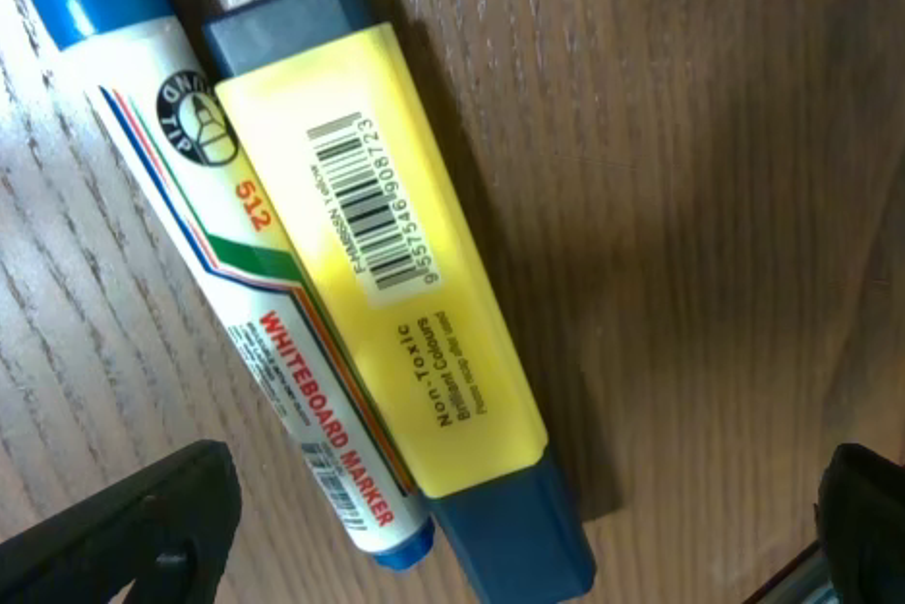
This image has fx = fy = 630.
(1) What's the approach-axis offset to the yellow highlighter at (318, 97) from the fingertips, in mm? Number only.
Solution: 15
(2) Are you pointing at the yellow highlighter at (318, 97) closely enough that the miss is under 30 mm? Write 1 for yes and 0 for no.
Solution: 0
